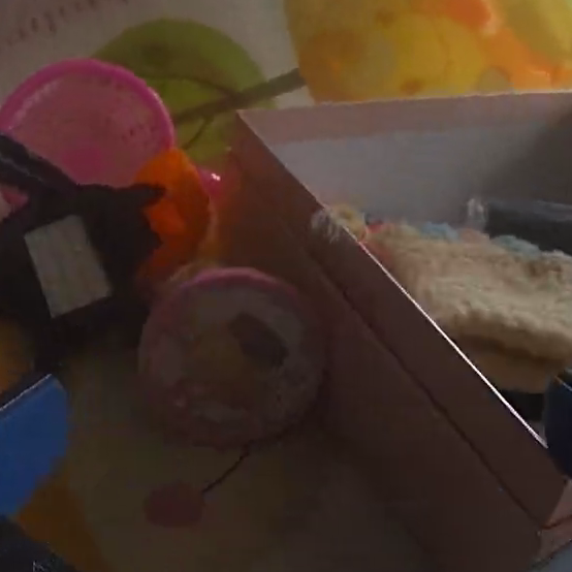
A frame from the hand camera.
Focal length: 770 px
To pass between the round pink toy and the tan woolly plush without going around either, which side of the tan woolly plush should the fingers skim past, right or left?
left
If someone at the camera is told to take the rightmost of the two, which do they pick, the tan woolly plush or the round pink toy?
the tan woolly plush
